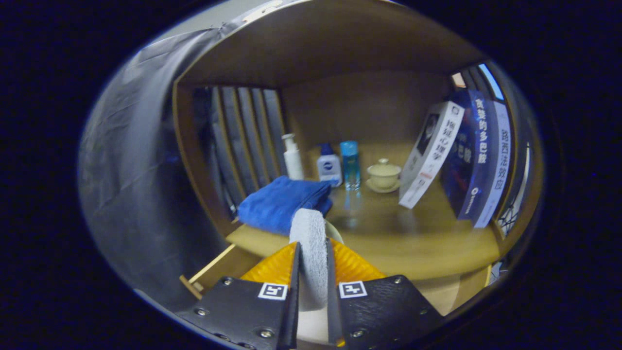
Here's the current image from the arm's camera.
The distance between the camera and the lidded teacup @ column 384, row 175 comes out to 330 millimeters.
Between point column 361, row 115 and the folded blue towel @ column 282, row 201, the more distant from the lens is point column 361, row 115.
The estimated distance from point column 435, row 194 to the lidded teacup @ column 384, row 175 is 145 millimeters.
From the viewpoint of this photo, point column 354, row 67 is 300 millimeters away.
